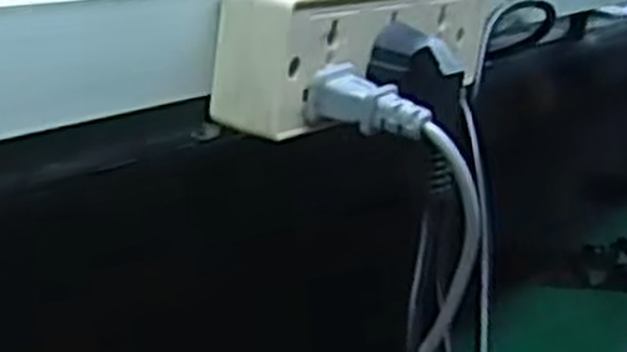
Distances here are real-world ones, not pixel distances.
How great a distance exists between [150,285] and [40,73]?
59.51 inches

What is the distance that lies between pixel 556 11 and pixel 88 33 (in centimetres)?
39.5

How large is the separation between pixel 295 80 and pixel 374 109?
29mm

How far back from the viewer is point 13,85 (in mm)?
272

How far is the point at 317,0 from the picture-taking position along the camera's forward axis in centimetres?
33.6

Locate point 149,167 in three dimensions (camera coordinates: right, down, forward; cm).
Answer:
(-28.9, -1.4, 172.7)

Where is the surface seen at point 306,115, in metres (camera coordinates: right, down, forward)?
(-0.003, -0.022, 0.353)

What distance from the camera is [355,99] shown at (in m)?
0.344

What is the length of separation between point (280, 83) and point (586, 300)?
0.912 m

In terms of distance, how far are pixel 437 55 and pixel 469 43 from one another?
8.2 centimetres

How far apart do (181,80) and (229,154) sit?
4.758 ft

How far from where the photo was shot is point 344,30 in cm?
36.1

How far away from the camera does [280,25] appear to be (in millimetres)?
329

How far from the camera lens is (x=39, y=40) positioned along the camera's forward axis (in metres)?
0.280

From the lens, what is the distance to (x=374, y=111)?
34.4 centimetres

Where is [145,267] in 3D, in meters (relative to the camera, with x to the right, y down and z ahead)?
(-0.299, 0.162, 1.758)

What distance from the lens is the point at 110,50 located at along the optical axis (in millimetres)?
305

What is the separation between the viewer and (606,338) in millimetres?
1146
